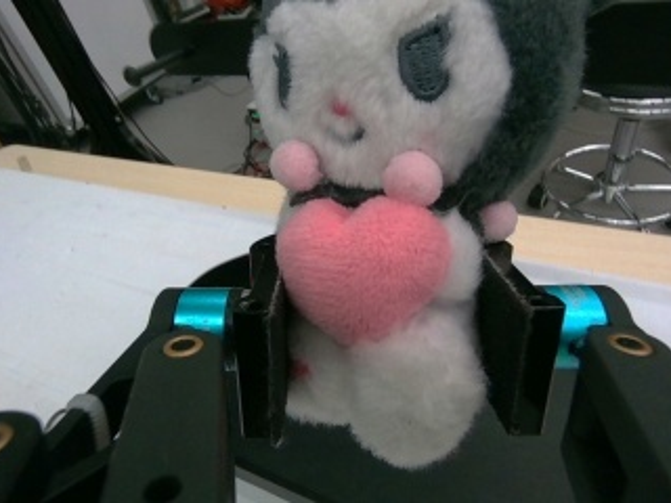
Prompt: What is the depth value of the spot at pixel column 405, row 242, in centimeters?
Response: 7.5

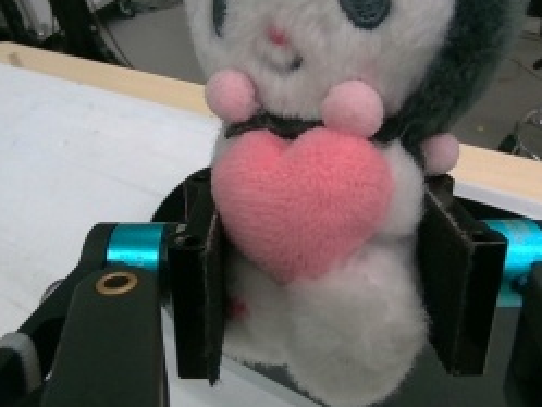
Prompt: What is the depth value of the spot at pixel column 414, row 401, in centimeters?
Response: 23.5

